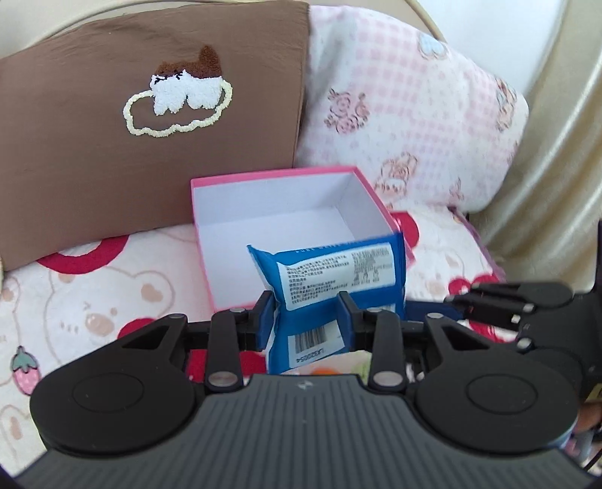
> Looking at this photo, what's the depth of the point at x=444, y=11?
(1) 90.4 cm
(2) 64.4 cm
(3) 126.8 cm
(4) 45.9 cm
4
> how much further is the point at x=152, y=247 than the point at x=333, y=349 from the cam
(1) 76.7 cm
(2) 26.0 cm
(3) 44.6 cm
2
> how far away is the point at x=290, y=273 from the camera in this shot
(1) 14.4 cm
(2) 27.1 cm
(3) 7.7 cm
1
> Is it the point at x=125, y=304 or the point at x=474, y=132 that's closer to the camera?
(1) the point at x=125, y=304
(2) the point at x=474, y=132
1
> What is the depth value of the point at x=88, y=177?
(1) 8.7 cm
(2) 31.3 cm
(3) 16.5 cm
2
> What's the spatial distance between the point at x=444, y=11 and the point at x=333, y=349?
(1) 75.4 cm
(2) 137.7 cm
1
